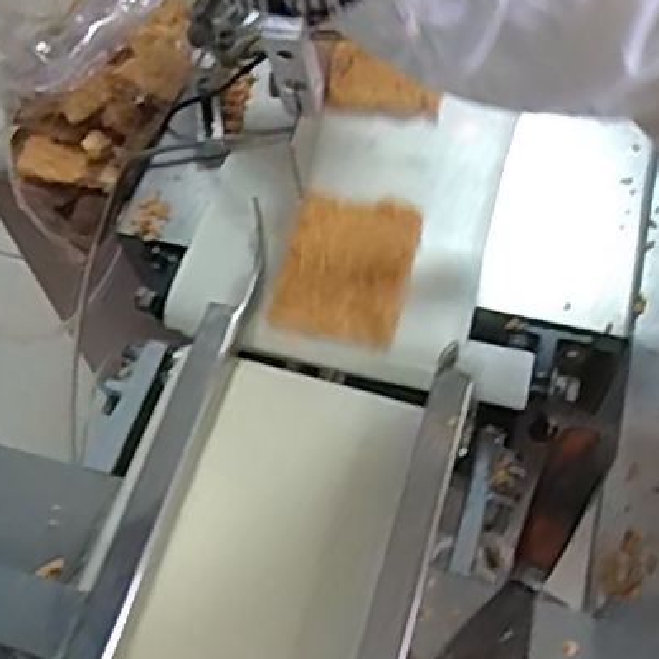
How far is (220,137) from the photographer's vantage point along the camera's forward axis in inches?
22.62

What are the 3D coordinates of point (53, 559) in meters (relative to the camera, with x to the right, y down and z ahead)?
(-0.128, 0.106, 0.452)

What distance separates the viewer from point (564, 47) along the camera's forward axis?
33.8cm

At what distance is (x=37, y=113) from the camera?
65.9cm

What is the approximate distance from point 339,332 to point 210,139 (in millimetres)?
159

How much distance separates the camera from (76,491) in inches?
18.61

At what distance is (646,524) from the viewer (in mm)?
457

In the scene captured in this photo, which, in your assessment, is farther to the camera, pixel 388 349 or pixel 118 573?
pixel 388 349

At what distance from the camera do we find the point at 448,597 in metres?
0.441

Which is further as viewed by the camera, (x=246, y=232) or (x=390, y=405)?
(x=246, y=232)

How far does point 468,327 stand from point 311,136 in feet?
0.520

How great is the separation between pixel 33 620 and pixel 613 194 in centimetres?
37.7

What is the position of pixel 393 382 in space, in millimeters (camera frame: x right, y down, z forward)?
(35, 27, 510)

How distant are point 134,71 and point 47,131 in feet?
0.252

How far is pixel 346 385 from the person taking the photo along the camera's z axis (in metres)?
0.515

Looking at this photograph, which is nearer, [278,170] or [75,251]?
[278,170]

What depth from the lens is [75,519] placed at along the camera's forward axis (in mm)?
465

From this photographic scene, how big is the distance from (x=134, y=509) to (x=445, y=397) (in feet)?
0.516

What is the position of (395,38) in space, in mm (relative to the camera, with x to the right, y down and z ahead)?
(24, -104, 336)

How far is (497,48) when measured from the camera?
348 millimetres

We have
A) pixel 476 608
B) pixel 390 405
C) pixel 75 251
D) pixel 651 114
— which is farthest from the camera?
pixel 75 251

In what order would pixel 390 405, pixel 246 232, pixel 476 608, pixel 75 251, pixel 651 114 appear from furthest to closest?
pixel 75 251, pixel 246 232, pixel 390 405, pixel 476 608, pixel 651 114

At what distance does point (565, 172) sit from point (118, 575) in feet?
1.102
